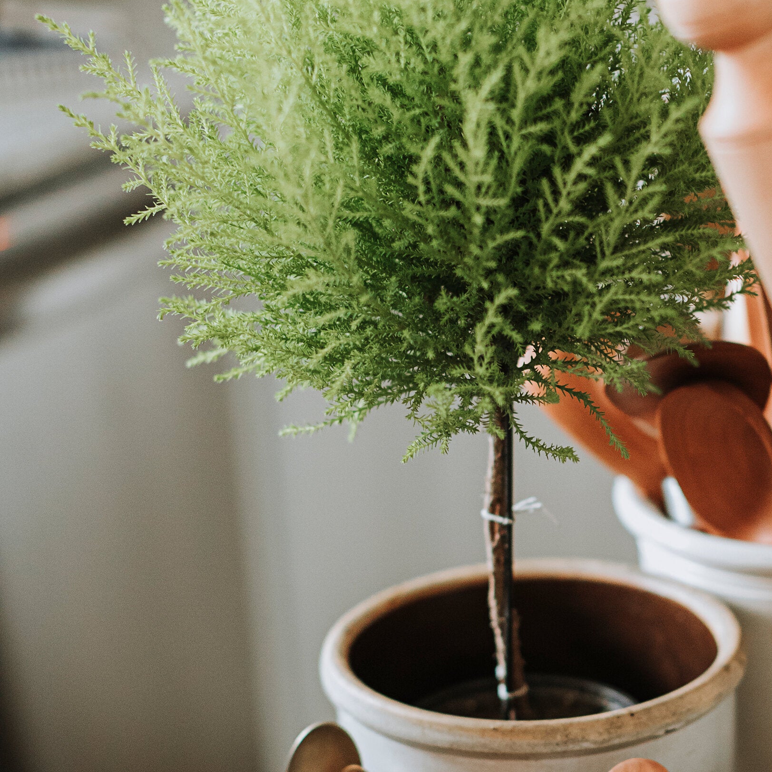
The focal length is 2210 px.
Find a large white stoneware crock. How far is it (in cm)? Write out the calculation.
Position in the image: (569, 749)
Endpoints: (334, 702), (733, 706)
Size in pixels = √((733 - 334)² + (706 - 702)²) = 399 px
True size ≈ 16.1 cm
Distance = focal length × true size / size in pixels = 2210 × 16.1 / 399 = 89.2 cm
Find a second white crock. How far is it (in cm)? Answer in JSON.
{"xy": [762, 679], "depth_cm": 92.5}
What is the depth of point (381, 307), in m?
0.77
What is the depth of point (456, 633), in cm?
96.3
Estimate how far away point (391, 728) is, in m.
0.84
